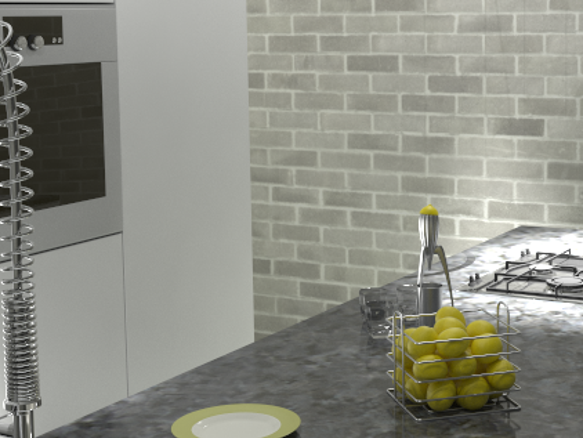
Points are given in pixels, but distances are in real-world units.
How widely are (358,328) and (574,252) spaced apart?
1.03 meters

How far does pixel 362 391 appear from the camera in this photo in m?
2.32

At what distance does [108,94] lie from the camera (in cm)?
375

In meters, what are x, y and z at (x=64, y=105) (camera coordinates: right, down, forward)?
(-0.65, -0.33, 3.60)

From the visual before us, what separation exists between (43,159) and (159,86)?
56 cm

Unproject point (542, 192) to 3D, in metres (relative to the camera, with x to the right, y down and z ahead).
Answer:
(1.04, -0.11, 5.01)

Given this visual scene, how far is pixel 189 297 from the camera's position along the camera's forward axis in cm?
419

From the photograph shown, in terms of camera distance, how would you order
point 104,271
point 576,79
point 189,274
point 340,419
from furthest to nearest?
point 576,79
point 189,274
point 104,271
point 340,419

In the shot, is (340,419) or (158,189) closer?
(340,419)

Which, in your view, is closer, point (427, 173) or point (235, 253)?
point (235, 253)

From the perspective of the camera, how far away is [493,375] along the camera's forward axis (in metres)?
2.18

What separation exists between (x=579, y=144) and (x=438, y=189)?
2.22ft

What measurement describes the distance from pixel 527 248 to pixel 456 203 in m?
1.79

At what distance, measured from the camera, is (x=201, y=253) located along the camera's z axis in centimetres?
422

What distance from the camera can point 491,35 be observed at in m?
5.02

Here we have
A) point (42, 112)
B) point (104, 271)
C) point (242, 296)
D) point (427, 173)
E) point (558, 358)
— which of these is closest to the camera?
point (558, 358)

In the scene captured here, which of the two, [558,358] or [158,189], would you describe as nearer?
[558,358]

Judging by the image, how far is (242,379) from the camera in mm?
2432

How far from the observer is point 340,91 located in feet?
17.9

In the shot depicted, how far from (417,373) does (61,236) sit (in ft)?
5.72

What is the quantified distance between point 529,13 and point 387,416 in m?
3.09

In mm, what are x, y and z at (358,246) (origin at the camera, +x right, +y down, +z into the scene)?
(302, 124, 5525)

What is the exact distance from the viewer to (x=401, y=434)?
2084 mm
